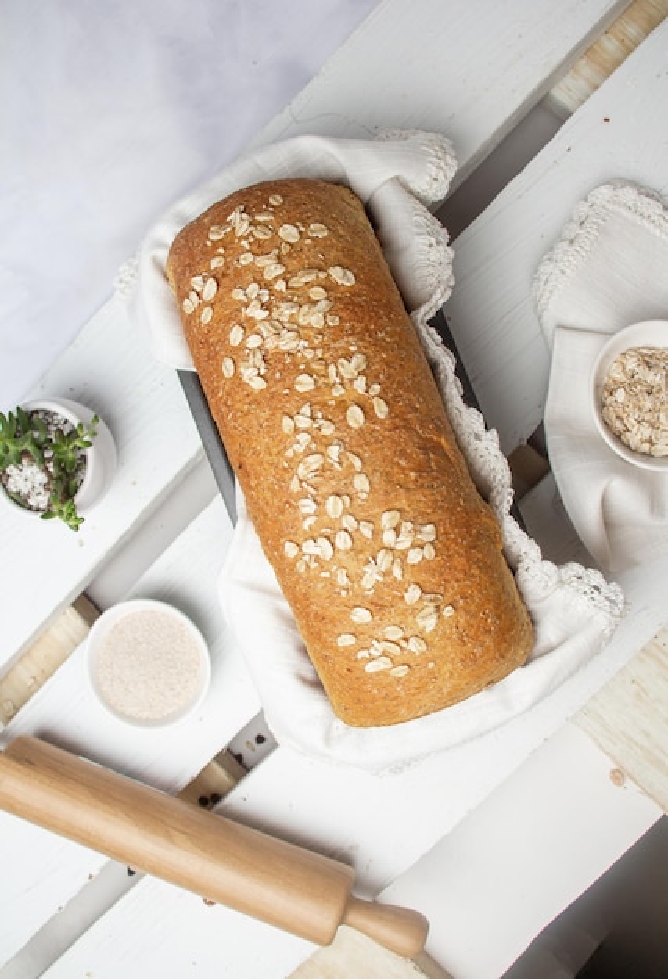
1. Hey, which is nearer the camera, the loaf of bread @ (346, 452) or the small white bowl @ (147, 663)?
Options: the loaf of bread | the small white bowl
the loaf of bread
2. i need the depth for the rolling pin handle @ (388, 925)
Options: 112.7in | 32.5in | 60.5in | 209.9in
32.5in
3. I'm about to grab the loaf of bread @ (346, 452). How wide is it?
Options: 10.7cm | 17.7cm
10.7cm
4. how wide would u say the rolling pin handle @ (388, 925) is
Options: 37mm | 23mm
23mm
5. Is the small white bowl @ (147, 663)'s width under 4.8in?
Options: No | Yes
Yes
